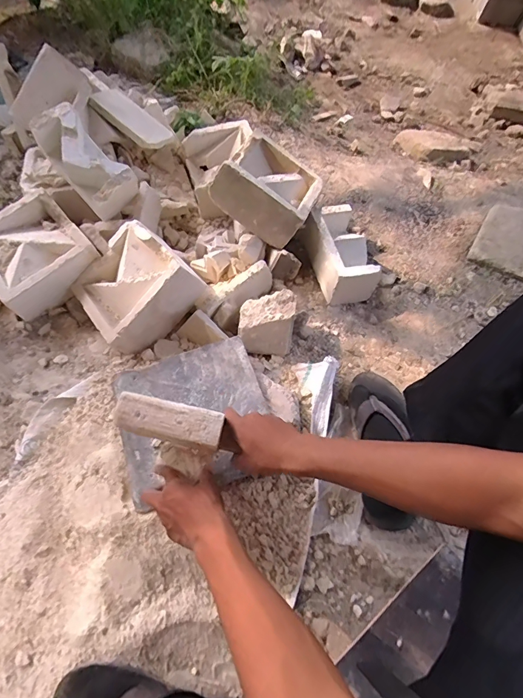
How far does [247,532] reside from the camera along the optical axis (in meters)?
0.606

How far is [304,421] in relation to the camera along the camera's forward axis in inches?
29.07

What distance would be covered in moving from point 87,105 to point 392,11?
6.199 ft

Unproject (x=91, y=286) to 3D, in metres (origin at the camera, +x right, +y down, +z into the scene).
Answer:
(-0.348, -0.129, 0.818)

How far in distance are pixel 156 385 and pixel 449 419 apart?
0.469 m

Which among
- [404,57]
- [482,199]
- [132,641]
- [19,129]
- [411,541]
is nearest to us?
[132,641]

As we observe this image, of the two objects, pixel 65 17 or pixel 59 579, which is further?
pixel 65 17

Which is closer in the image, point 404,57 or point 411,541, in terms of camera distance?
point 411,541

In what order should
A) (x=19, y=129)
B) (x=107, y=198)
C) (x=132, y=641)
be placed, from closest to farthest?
(x=132, y=641)
(x=107, y=198)
(x=19, y=129)

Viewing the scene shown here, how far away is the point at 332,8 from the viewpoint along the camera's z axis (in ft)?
6.635

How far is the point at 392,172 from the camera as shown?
3.653 feet

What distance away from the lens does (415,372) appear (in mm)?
804

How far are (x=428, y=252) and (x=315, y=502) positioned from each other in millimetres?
647

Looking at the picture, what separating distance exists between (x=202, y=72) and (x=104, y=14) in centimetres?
41.1

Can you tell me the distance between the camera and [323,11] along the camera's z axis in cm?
197.5

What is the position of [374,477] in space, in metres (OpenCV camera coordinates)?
(0.120, 0.136, 0.422)

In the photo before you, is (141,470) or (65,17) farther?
(65,17)

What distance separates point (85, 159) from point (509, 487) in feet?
2.896

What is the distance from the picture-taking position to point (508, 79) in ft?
6.158

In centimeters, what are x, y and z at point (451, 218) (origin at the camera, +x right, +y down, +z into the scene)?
(48.8, -33.5, 102.2)

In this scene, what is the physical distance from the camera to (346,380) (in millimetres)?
788

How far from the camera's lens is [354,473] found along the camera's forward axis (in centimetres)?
43.6

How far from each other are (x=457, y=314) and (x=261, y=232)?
0.464m
